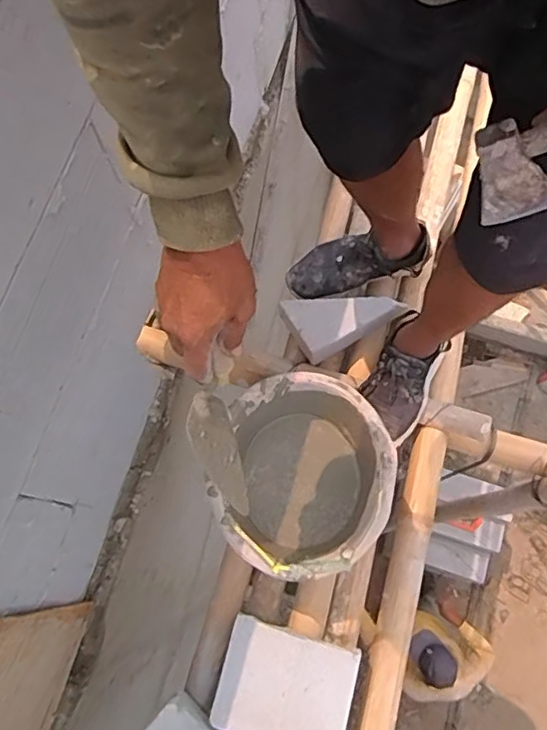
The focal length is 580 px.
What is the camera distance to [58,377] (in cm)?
74.5

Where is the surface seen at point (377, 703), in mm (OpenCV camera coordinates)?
(170, 552, 939)

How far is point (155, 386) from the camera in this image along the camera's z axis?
115.8 centimetres

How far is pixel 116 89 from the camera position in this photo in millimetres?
388

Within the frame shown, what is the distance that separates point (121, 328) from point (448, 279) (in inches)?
19.85

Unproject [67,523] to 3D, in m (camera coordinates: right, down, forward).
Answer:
(-0.323, 0.248, 0.904)

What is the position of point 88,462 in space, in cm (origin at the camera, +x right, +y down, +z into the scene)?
(-29.8, 15.7, 92.8)

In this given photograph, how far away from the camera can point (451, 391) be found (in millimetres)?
1089

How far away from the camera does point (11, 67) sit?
1.680ft

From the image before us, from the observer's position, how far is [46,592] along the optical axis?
0.891 metres

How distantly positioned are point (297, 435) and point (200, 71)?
2.203 feet

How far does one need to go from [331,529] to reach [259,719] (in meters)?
0.297

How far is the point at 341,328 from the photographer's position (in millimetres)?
1050

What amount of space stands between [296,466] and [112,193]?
514 mm

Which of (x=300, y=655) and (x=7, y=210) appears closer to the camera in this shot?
(x=7, y=210)

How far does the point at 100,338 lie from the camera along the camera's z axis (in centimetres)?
84.2

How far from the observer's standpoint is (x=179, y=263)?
480 millimetres

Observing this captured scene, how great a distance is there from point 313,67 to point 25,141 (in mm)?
319

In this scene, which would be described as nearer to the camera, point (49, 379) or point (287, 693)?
point (49, 379)

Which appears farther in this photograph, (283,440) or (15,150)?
(283,440)

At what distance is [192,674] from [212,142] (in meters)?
0.876

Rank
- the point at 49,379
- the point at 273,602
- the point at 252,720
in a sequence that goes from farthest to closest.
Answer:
1. the point at 273,602
2. the point at 252,720
3. the point at 49,379

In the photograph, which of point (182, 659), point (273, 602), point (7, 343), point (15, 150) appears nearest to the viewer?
point (15, 150)
